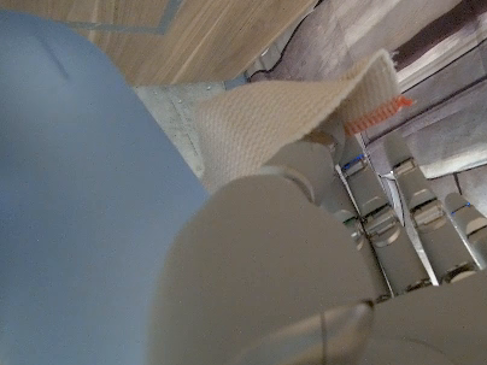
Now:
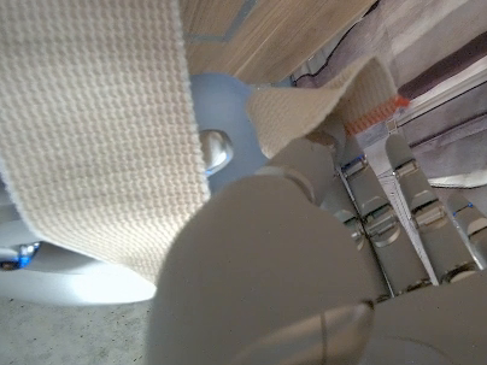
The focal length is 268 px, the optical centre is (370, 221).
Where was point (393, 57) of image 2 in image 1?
[347, 49]
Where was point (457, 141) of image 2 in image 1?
[416, 132]
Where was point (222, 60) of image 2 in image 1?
[161, 55]
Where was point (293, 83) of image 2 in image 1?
[247, 80]
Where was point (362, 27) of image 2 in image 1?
[313, 18]
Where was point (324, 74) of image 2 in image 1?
[280, 69]
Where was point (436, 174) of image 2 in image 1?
hidden
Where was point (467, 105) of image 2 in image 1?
[423, 95]
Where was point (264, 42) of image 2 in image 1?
[207, 35]
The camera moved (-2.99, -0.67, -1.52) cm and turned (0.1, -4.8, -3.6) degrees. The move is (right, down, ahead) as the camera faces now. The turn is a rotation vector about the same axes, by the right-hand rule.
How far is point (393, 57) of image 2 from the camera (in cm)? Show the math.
Same point in image 1: (347, 49)
Lens distortion: small, but non-square pixels can throw off triangulation
Depth ~ 58.2 cm
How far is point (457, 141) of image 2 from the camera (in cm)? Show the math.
Same point in image 1: (416, 132)
Lens distortion: small, but non-square pixels can throw off triangulation
Depth ~ 54.8 cm
